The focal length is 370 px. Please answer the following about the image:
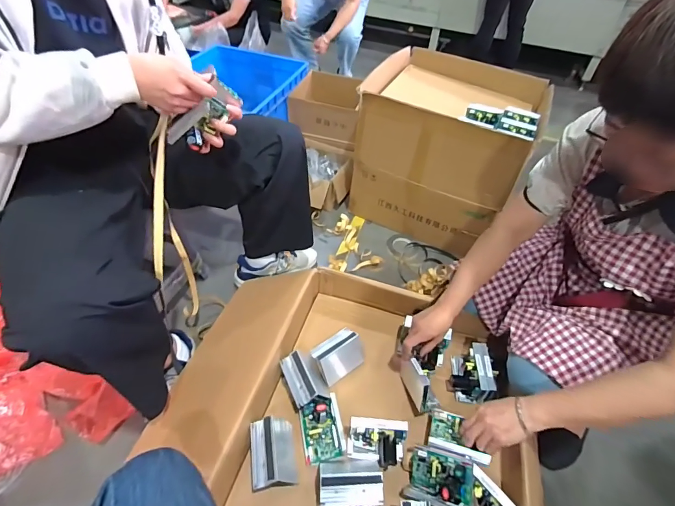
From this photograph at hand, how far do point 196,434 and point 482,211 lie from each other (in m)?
0.989

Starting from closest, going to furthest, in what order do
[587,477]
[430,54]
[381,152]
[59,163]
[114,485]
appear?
[114,485] < [59,163] < [587,477] < [381,152] < [430,54]

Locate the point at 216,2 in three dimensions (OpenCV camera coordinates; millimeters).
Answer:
(-673, -1398, 1995)

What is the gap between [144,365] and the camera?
70.1cm

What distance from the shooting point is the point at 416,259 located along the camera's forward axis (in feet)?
4.336

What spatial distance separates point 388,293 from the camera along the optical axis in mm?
991

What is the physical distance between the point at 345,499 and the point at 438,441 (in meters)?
0.203

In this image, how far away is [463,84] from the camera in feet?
4.445

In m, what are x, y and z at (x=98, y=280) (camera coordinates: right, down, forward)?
(-0.369, 0.040, 0.582)

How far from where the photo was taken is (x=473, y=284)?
783 mm

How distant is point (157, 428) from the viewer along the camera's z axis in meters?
0.798

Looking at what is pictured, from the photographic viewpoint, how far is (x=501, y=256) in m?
0.778

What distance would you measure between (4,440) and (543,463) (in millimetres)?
1224

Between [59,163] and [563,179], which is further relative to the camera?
[59,163]

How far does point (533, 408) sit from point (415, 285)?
640mm

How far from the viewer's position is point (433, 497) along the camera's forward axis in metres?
0.679

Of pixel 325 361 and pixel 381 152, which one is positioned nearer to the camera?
pixel 325 361

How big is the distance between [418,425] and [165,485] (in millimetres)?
496

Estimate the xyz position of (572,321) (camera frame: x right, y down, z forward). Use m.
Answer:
(0.459, 0.131, 0.711)

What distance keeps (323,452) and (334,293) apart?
38.3 cm

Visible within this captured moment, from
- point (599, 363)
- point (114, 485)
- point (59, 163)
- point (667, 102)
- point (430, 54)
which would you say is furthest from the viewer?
point (430, 54)

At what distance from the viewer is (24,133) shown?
59.2 cm

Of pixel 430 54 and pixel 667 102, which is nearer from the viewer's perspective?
pixel 667 102
